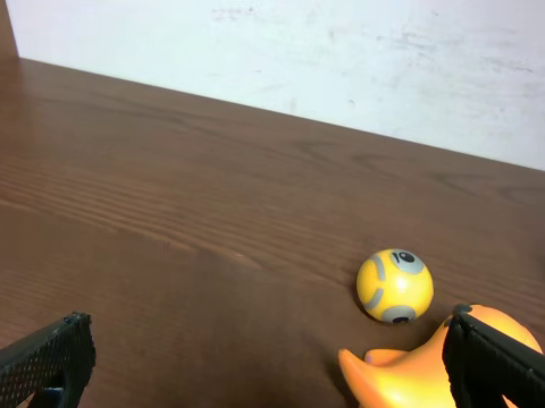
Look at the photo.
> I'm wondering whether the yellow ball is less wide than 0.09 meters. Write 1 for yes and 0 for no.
1
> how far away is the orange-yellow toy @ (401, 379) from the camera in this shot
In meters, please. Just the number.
0.202
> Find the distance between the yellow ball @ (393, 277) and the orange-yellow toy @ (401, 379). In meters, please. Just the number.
0.085
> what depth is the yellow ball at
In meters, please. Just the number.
0.273
